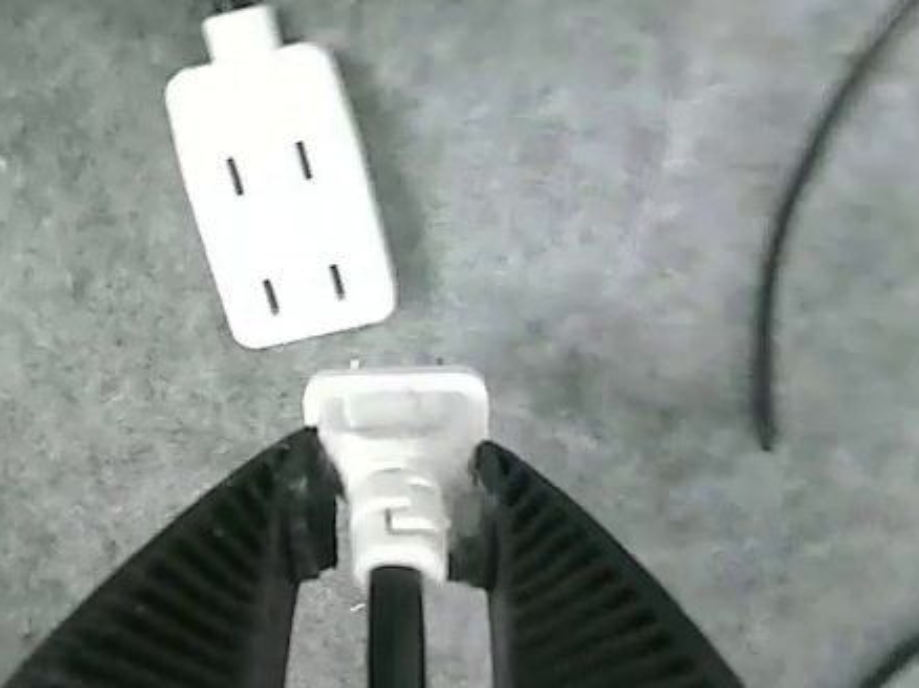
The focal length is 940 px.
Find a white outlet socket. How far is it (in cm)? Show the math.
Location: (282, 196)
Opposite edges: (232, 10), (317, 335)
Apparent span = √((317 - 232)² + (335 - 10)²) = 336 px
Actual span ≈ 5.9 cm
Depth = focal length × actual span / apparent span = 940 × 5.9 / 336 = 16.5 cm
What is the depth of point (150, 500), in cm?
20.6
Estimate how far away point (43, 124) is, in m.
0.176
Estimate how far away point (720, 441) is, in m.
0.211
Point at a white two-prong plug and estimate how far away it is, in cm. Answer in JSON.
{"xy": [399, 428], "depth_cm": 13.1}
